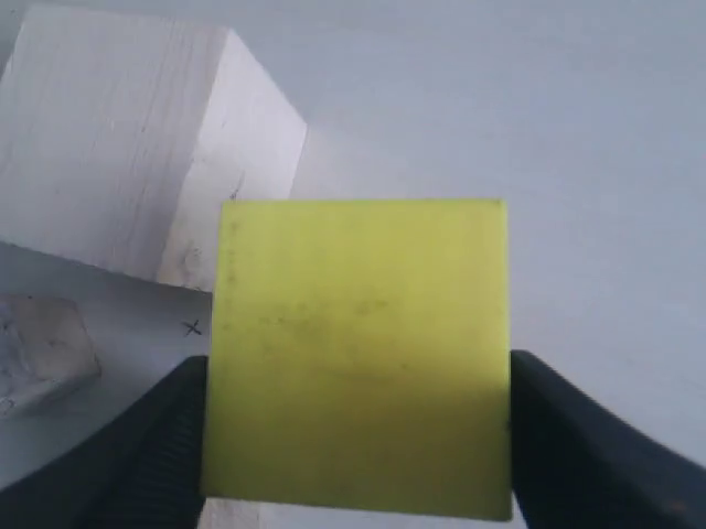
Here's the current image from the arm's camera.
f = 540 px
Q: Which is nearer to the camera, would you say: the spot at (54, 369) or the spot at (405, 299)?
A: From the camera's viewpoint, the closer of the spot at (54, 369) and the spot at (405, 299) is the spot at (405, 299).
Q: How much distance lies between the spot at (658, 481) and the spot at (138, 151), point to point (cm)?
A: As the crow flies, the spot at (658, 481) to the spot at (138, 151) is 15.2cm.
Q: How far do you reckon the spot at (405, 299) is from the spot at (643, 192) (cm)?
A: The estimated distance from the spot at (643, 192) to the spot at (405, 299) is 14.2cm.
